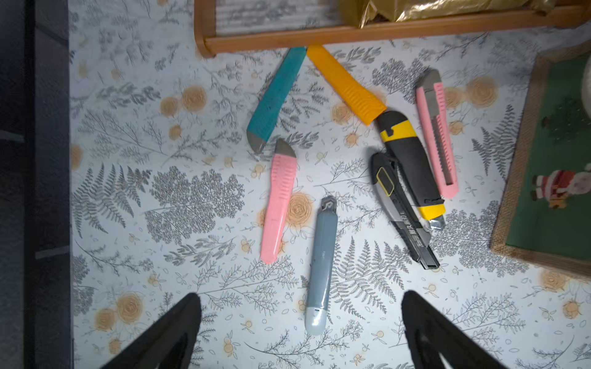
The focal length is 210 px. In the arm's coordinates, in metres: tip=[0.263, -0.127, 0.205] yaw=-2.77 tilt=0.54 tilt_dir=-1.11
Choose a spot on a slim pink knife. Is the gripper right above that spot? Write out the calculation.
Slim pink knife: pixel (284, 164)
Where the gripper would land: (306, 232)
Offset right in the image ≈ -0.030 m
Offset up in the image ≈ 0.089 m
Image right, in the arm's axes = (cos(yaw), sin(yaw)) = (cos(-2.77), sin(-2.77)) = (-0.932, -0.363)
Image up, in the arm's axes = (-sin(yaw), cos(yaw)) = (0.363, -0.932)
Move = offset right × image right + offset up × image up = -0.030 × (-0.932, -0.363) + 0.089 × (0.363, -0.932) = (0.060, -0.072) m
Target = tip + move = (0.263, -0.127) + (0.060, -0.072) = (0.323, -0.199) m
Distance to move = √(0.060² + (-0.072)²) = 0.094 m
Lined up (within 0.02 m)? 0.094 ≥ 0.02, so no
